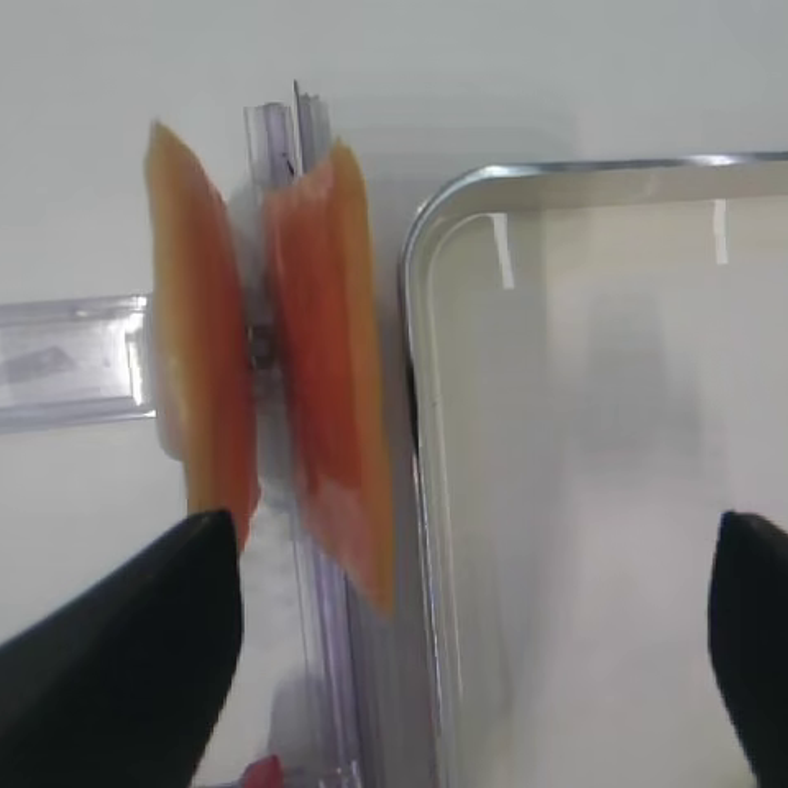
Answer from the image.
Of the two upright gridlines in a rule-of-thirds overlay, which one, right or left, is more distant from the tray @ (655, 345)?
left
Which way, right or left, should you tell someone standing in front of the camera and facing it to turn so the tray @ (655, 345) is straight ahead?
left
